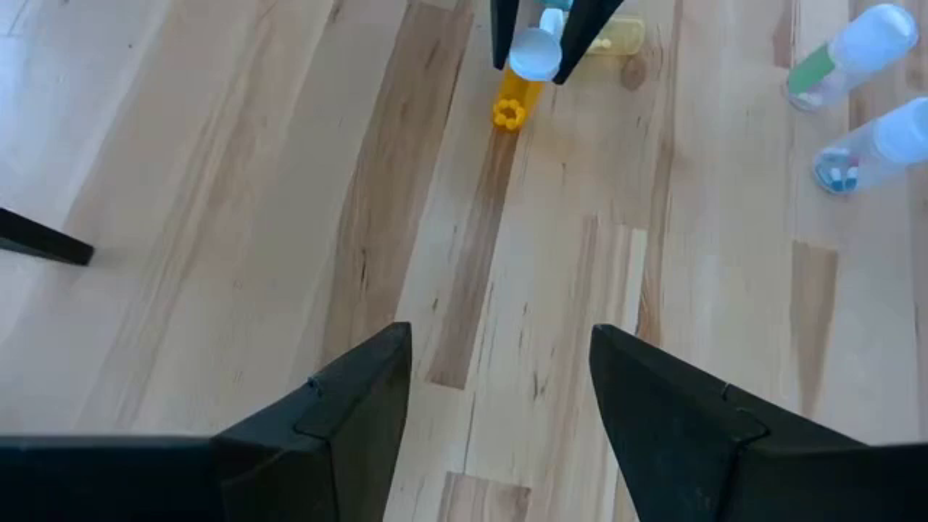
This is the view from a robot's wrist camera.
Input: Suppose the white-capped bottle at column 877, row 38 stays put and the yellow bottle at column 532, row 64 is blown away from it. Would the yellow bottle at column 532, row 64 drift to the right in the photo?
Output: No
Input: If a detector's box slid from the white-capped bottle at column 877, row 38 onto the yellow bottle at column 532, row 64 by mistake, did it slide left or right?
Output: Left
